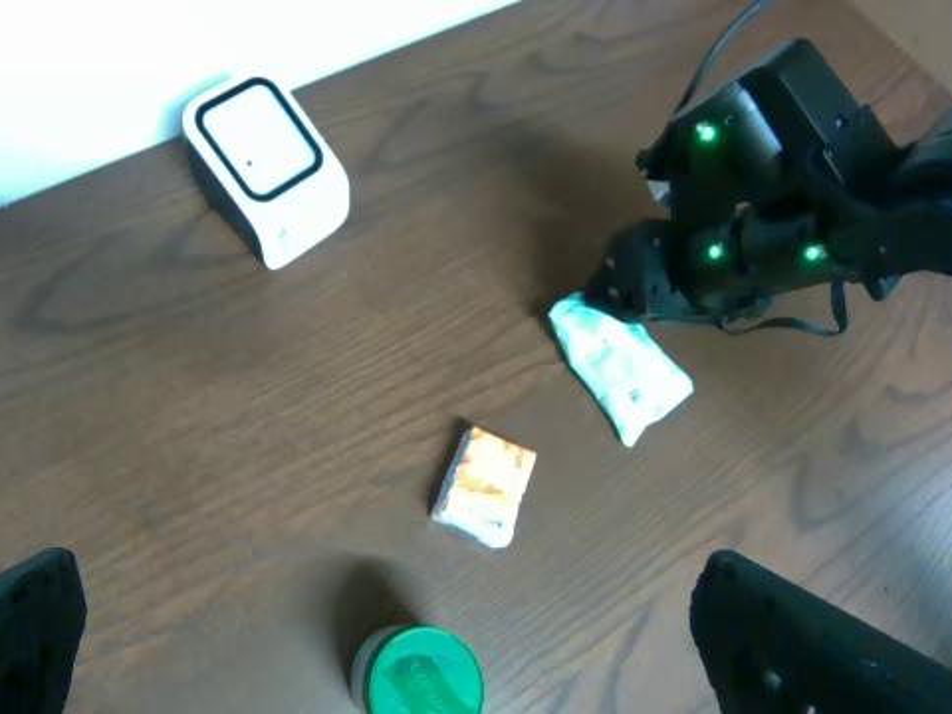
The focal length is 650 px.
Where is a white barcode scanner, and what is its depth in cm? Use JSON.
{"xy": [266, 167], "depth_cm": 48.0}
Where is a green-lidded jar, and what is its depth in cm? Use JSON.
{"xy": [415, 667], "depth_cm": 35.8}
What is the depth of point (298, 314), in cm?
51.7
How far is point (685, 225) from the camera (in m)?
0.415
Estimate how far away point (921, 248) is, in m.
0.281
